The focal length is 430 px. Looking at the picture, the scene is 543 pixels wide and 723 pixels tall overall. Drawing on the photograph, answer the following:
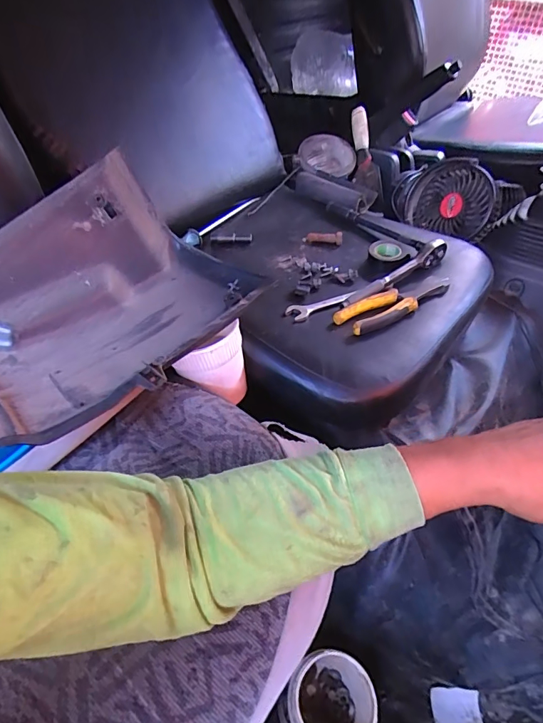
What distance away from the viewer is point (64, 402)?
0.404m

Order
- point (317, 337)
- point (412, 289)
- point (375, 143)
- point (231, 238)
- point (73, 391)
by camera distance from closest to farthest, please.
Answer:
point (73, 391) → point (317, 337) → point (412, 289) → point (231, 238) → point (375, 143)

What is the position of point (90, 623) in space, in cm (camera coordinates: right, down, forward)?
(-11.3, 16.3, 26.9)

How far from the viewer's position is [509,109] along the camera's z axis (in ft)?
3.555

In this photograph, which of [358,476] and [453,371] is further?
[453,371]

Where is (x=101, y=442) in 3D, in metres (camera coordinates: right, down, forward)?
(-0.179, 0.085, 0.456)

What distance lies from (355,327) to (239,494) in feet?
0.916

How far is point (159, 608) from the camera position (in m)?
0.280

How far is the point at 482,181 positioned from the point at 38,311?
2.281 ft

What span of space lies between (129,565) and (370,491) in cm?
16.6

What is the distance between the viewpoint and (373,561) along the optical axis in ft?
1.712

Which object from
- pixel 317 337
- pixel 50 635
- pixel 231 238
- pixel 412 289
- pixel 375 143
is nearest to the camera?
pixel 50 635

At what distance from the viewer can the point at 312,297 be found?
58.4 centimetres

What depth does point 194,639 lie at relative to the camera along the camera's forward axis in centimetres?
31.6

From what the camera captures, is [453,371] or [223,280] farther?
[453,371]

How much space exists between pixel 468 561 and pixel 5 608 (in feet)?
1.628

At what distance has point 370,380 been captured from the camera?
48.8 cm

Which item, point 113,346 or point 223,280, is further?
point 223,280

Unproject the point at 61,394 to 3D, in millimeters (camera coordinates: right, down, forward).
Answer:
(-200, 32, 412)

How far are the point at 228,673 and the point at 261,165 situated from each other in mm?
714

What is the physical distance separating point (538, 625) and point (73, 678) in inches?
23.25

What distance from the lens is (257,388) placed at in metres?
0.535

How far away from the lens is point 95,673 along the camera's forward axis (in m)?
0.298
